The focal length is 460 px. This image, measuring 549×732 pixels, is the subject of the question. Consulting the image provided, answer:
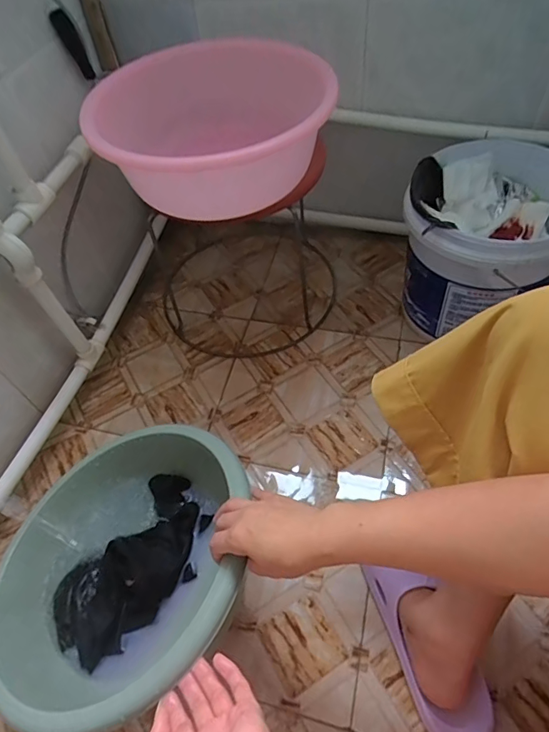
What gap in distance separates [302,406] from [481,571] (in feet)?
1.61

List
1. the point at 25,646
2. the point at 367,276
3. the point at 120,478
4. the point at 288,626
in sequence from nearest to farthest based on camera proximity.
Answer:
the point at 25,646, the point at 288,626, the point at 120,478, the point at 367,276

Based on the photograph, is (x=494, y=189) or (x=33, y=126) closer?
(x=33, y=126)

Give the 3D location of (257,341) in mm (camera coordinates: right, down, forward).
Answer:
(-33, -48, 887)

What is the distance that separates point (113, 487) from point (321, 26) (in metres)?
0.79

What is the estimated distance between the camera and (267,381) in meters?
0.83

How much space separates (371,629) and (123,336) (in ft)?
2.19

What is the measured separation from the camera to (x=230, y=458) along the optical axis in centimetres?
55.1

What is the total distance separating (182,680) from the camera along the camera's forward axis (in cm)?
41.4

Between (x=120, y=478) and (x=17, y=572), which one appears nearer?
(x=17, y=572)

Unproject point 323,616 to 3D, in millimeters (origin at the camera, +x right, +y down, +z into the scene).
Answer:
(65, 332, 606)

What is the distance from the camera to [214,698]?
397 millimetres

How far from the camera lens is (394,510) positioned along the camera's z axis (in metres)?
0.36

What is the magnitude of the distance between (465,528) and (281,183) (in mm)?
497

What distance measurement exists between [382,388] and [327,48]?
65.0 centimetres

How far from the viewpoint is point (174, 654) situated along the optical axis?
1.372 feet

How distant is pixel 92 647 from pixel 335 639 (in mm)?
302

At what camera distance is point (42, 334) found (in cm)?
77.6

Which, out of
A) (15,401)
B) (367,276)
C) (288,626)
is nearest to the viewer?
(288,626)

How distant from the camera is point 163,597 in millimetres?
580

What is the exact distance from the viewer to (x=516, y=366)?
0.34m

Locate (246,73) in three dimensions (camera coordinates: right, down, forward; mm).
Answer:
(-44, -450, 704)
